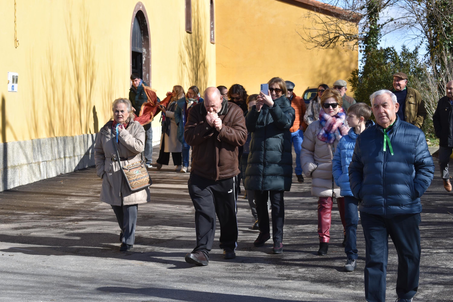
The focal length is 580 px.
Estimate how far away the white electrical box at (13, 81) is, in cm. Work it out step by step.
Opposite edges: (12, 72), (12, 91)
Real span: about 35.2 cm
Span in pixels = 91 - 72 = 19 px
Distance = focal length * real span / span in pixels = 580 * 35.2 / 19 = 1074.5 cm
